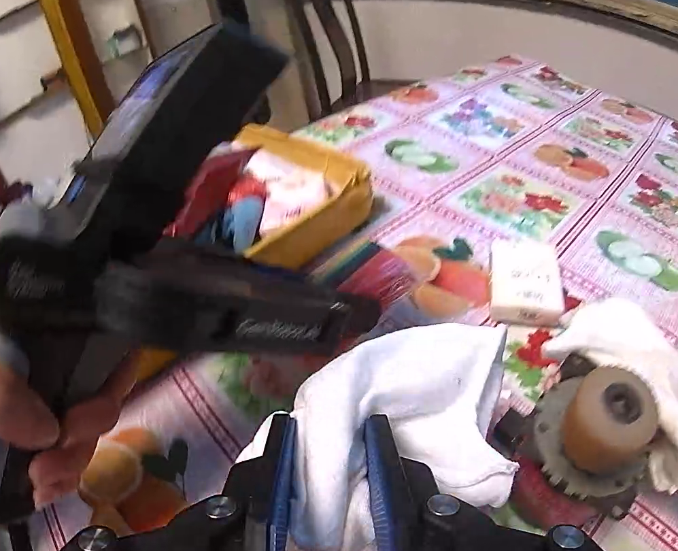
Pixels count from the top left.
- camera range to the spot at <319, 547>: 9.8 cm.
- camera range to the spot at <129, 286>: 9.9 cm.
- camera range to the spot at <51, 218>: 9.5 cm.
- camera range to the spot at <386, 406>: 12.5 cm.
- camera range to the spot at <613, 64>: 98.2 cm.
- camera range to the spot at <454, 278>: 29.3 cm.
